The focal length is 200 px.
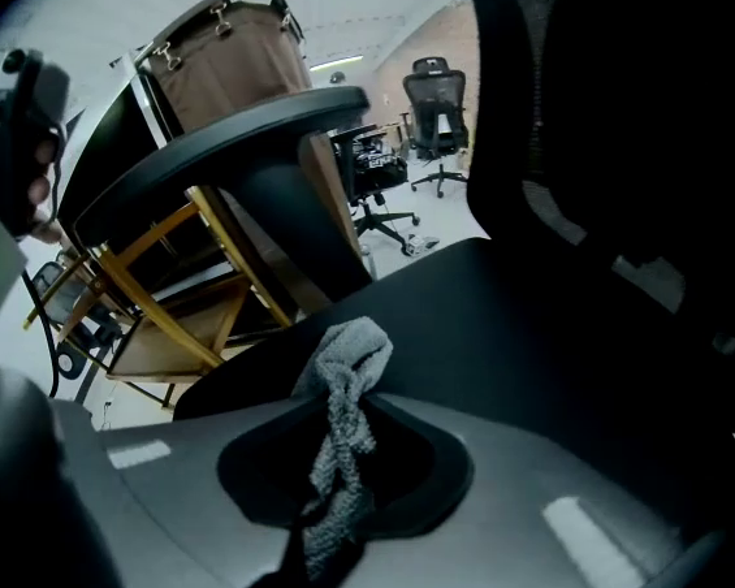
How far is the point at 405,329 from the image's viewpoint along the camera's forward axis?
16.5cm

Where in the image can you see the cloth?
(349, 363)

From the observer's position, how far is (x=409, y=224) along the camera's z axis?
1308mm

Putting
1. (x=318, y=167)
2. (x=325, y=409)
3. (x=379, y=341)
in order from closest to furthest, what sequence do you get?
(x=325, y=409) < (x=379, y=341) < (x=318, y=167)

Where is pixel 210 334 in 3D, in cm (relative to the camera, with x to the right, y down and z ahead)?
(-31.4, 8.2, 32.2)

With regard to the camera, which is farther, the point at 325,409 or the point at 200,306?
the point at 200,306

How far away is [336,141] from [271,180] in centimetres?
80.4

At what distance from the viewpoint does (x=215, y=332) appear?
12.77 inches

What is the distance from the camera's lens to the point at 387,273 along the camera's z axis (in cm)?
105.7

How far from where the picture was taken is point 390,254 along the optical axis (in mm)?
1155

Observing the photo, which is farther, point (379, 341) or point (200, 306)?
point (200, 306)

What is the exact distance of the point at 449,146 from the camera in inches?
60.46

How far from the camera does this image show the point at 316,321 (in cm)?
17.9

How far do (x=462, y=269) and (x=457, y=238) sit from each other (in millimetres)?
1088

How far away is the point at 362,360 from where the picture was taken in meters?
0.111

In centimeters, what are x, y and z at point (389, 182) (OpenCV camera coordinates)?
(11.3, -54.3, 88.8)

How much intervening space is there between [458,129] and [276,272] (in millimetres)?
1939

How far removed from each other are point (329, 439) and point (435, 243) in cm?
116.5
